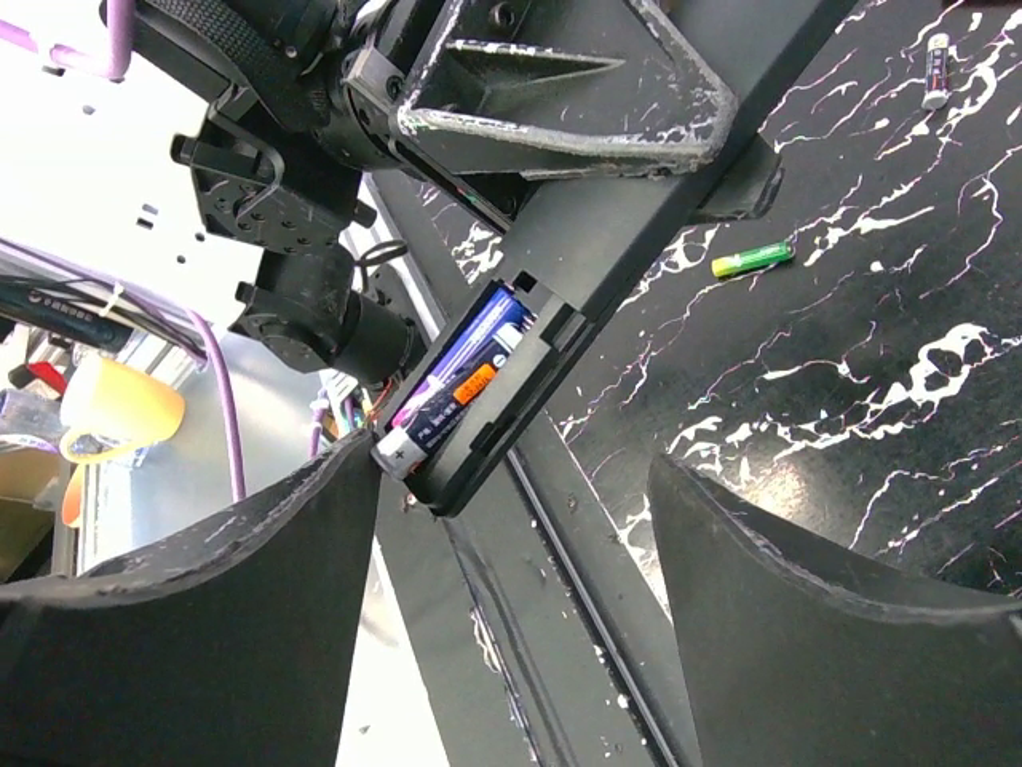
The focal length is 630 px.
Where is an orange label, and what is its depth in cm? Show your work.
Location: (467, 392)
Edges: (458, 400), (492, 366)
Size in the image = √((492 − 458)² + (400 − 366)²) = 48 px
Actual size ≈ 1.1 cm
Depth = focal length × actual size ÷ size in the image = 630 × 1.1 ÷ 48 = 14.4 cm
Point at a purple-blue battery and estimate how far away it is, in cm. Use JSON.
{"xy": [502, 310], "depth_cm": 14.2}
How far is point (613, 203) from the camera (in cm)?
12.9
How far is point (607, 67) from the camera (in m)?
0.133
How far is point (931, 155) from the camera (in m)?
0.325
